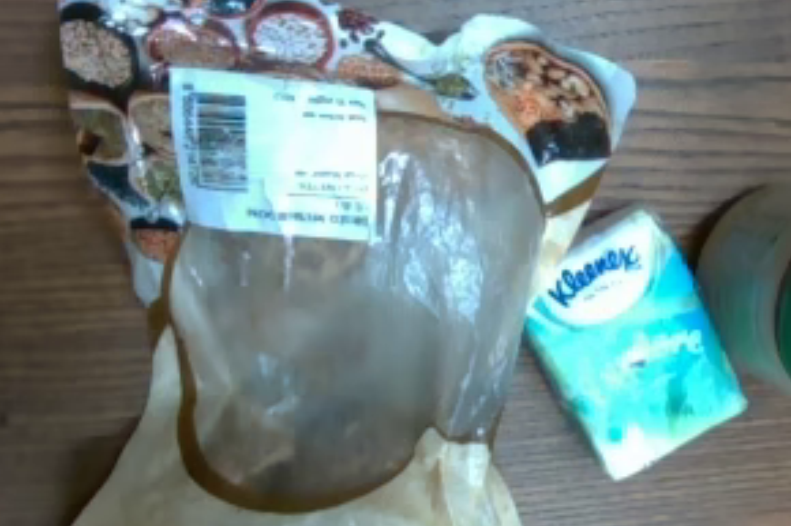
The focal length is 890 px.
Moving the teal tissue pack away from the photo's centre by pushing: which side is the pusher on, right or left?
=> left
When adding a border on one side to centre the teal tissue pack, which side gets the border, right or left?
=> right
